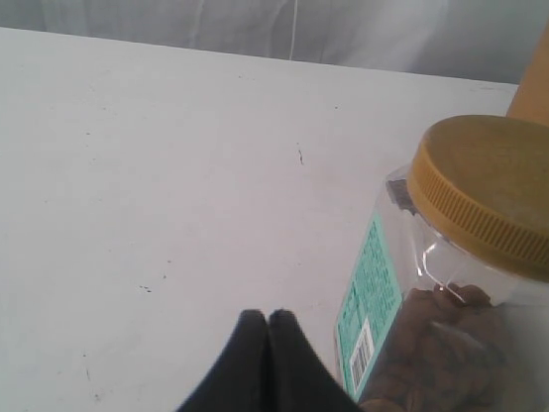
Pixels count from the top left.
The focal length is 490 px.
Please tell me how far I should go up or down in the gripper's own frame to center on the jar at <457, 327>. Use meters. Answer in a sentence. The up/down move of the end effector in its own frame that lines it up with the jar at <457, 327> is 0.034 meters down.
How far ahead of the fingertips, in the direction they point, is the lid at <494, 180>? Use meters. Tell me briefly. Close to 0.074 meters.
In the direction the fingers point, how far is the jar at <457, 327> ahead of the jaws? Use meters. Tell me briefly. 0.060 meters or so.
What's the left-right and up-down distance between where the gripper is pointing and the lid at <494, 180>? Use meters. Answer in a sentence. Jog 0.085 meters to the right and 0.020 meters up.
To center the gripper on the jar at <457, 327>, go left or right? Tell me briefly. Right, as far as I can tell.
